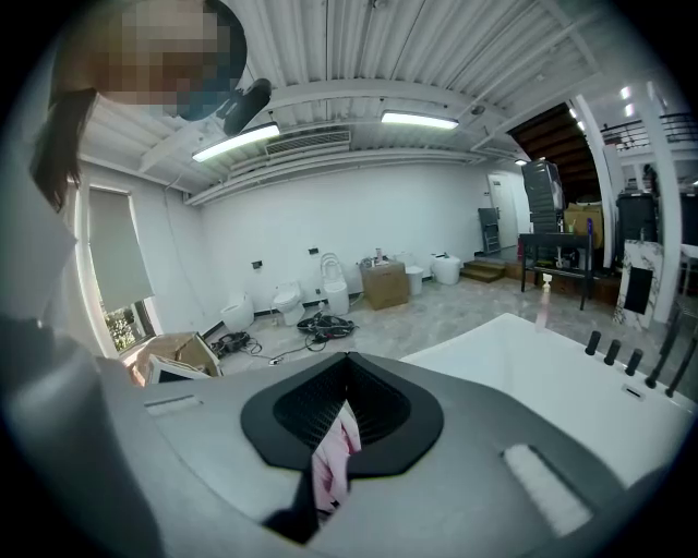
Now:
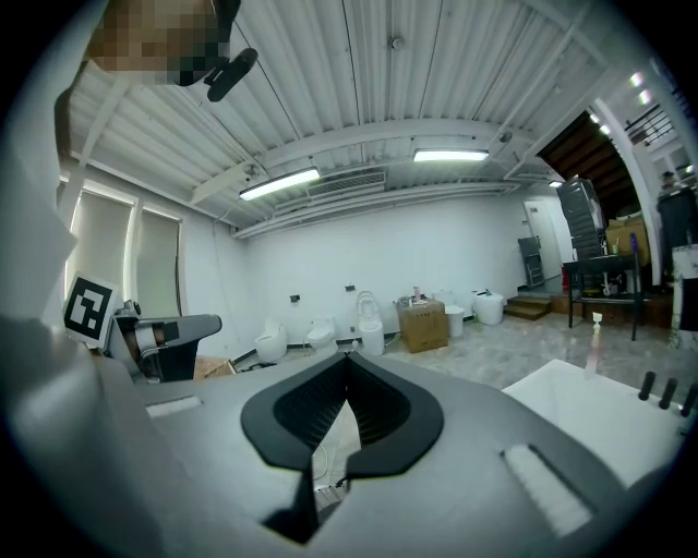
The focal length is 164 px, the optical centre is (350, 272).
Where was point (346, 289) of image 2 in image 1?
[309, 252]
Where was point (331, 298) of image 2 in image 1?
[294, 261]
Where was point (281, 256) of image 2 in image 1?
[240, 221]
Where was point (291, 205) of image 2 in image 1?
[248, 165]
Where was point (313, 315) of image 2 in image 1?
[277, 280]
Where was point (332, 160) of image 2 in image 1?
[294, 116]
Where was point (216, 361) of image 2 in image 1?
[184, 336]
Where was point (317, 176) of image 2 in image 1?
[277, 132]
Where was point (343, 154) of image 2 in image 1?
[306, 109]
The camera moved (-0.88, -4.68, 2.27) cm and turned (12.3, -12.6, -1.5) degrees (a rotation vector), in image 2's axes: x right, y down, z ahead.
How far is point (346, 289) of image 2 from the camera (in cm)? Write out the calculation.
In image 1: (309, 252)
Lens distortion: small
Corrected for the turn = (309, 252) rotated by (-12.3, 12.6, 1.5) degrees = (346, 287)
Parallax in y = 287 - 289 = -2 px, too small to triangulate
Depth by eye ~ 302.7 cm
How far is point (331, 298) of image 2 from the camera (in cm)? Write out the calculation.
In image 1: (294, 261)
Lens distortion: small
Corrected for the turn = (294, 261) rotated by (-12.3, 12.6, 1.5) degrees = (332, 295)
Parallax in y = 295 - 298 = -3 px, too small to triangulate
Depth by eye ~ 304.8 cm
